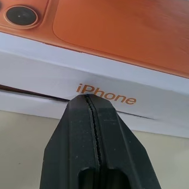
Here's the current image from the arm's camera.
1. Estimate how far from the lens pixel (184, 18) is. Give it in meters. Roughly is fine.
About 0.14 m.
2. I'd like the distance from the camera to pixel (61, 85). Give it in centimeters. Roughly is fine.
Roughly 10 cm from the viewpoint.
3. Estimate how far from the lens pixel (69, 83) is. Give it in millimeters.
Approximately 94 mm.
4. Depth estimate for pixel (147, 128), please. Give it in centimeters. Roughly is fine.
The camera is 13 cm from pixel (147, 128).
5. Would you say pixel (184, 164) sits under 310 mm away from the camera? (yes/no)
Yes.
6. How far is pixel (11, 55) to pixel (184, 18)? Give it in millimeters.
Looks like 110 mm.
